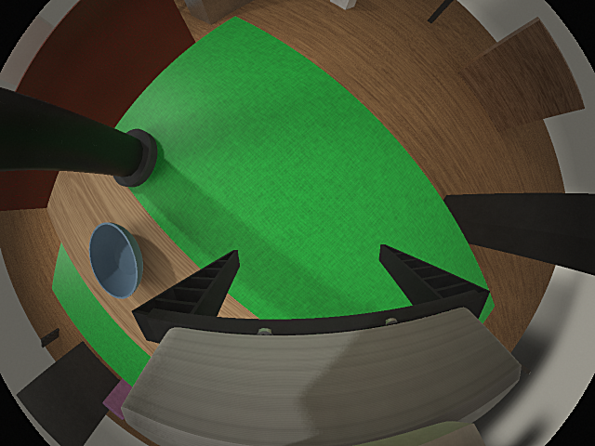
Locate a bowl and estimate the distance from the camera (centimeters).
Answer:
(115,259), 25.0 centimeters

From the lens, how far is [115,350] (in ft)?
0.876

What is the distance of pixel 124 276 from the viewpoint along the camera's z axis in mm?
250

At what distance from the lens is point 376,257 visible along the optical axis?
283 millimetres

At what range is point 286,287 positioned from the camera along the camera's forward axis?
0.277 metres

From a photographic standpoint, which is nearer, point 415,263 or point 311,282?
point 415,263

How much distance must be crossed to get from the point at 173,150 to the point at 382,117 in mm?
1362

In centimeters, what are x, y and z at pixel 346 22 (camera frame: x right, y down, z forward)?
(40.5, -166.1, 111.2)

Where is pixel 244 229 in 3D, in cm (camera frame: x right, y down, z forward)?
(-7.0, 0.9, 26.7)

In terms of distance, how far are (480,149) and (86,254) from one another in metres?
2.421

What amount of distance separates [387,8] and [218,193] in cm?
244.6

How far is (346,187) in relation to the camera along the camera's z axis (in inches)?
10.69

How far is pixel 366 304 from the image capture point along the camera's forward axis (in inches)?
11.36

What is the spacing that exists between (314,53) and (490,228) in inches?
61.79

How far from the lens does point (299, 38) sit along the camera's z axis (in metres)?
1.110

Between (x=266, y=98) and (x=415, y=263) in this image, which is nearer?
(x=415, y=263)

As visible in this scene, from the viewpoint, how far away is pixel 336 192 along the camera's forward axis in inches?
10.68

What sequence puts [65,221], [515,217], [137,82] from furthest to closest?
[515,217]
[137,82]
[65,221]
